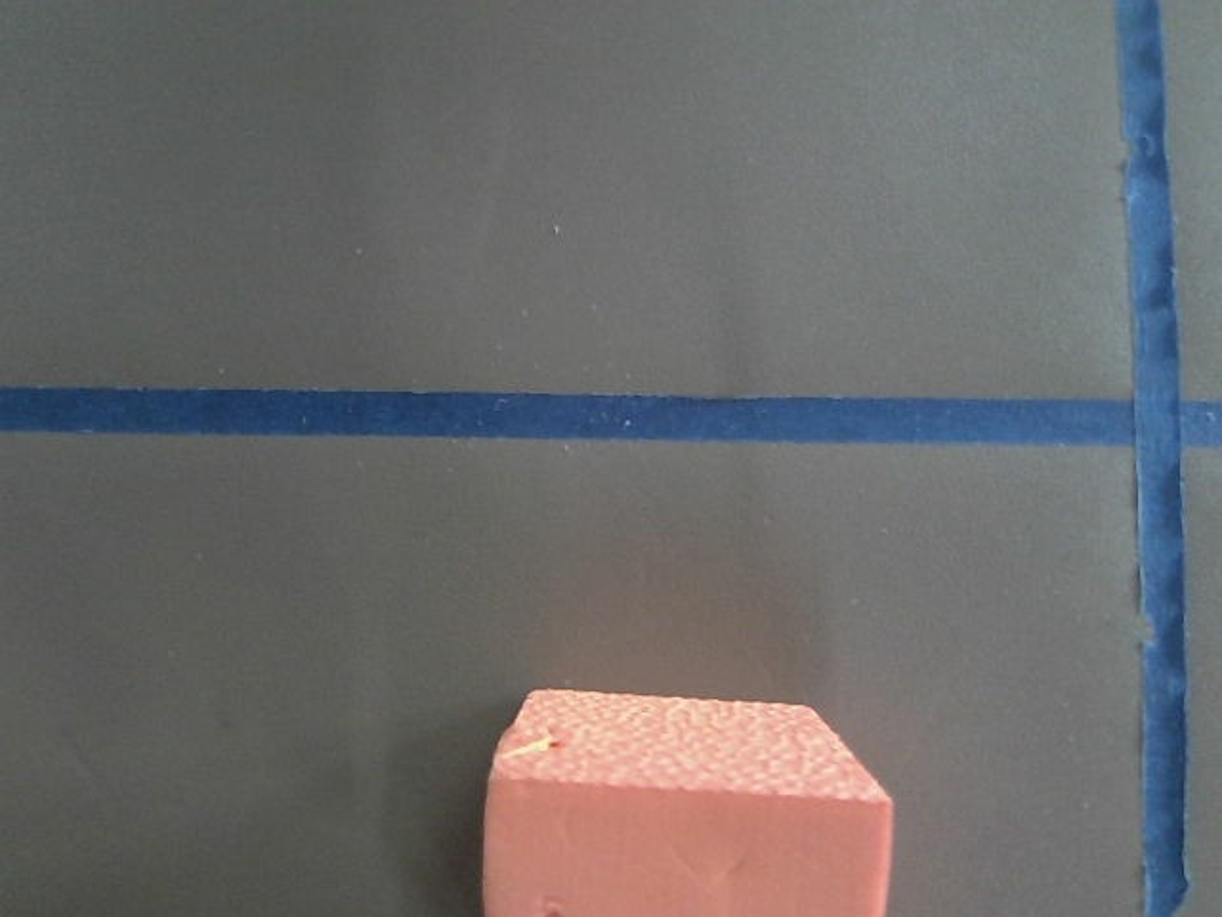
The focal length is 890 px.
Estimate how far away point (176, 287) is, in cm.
19.6
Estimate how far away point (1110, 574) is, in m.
0.189
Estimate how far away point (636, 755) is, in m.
0.143
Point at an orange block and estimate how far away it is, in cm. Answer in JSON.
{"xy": [638, 807], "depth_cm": 12.8}
